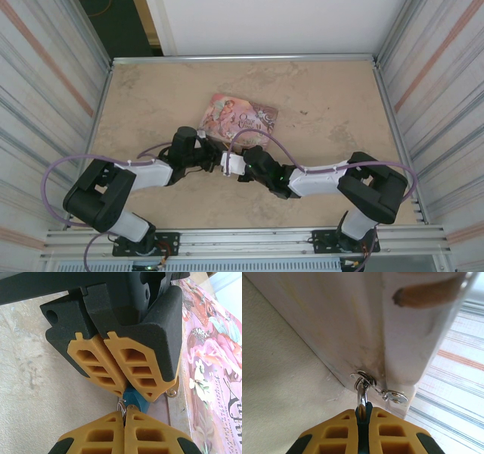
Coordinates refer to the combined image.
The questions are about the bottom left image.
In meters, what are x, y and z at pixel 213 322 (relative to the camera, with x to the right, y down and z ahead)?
(0.108, -0.047, 0.188)

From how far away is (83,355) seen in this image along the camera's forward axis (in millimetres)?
85

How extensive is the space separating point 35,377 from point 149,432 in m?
0.111

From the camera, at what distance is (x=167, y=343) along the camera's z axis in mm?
60

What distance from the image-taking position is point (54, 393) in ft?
0.483

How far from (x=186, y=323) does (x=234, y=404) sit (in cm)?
9.3

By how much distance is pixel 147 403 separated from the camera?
0.107 m

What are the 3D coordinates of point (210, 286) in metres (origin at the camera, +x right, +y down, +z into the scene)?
(0.274, -0.233, 0.491)

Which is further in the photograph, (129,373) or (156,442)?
(129,373)

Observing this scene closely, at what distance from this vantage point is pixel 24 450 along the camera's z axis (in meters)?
0.124

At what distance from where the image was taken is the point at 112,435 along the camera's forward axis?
73 millimetres

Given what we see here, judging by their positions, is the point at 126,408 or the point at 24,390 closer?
the point at 126,408

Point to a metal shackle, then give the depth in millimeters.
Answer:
(135, 399), 97 millimeters

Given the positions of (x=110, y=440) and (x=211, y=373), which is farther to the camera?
(x=211, y=373)

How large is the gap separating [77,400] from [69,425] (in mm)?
23

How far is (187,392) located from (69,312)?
96mm

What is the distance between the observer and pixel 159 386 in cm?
8.6

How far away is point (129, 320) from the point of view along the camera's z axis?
0.056 metres
